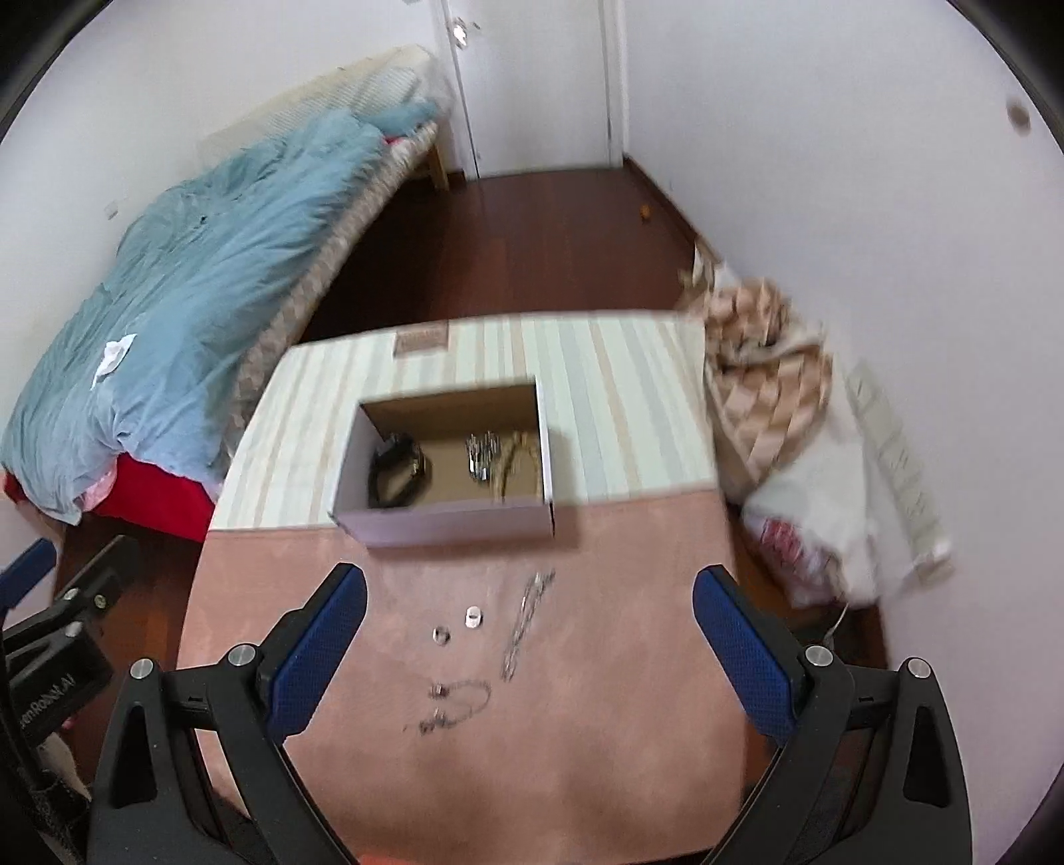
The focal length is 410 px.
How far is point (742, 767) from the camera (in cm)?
21.7
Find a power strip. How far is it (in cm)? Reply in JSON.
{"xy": [881, 424], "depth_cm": 55.2}
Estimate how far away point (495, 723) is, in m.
0.265
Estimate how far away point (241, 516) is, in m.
0.391
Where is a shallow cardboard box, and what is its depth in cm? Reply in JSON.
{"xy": [456, 509], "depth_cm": 29.8}
